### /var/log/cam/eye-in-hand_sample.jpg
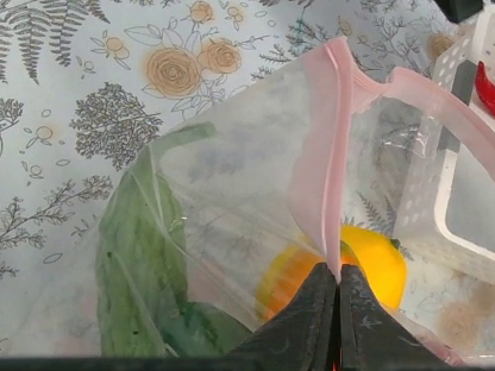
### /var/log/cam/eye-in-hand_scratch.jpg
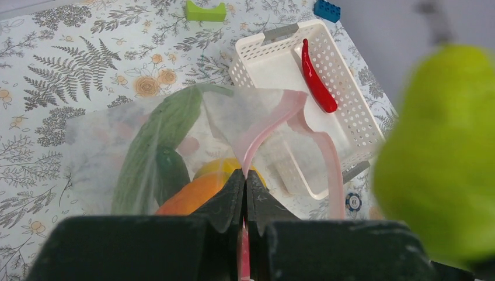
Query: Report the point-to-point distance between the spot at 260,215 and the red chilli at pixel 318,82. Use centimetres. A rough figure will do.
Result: about 50 cm
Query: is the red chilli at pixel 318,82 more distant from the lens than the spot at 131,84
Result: yes
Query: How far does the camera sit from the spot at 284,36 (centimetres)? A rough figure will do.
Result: about 53 cm
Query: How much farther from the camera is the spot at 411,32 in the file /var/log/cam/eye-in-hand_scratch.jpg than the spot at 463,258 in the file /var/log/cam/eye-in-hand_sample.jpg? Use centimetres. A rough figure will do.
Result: 18 cm
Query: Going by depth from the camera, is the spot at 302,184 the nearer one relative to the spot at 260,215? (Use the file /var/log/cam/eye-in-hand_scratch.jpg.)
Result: no
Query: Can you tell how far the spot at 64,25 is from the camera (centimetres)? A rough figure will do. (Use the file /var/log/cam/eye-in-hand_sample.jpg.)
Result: about 39 cm
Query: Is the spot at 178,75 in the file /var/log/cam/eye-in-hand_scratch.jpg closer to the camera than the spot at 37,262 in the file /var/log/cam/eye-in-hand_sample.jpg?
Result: no
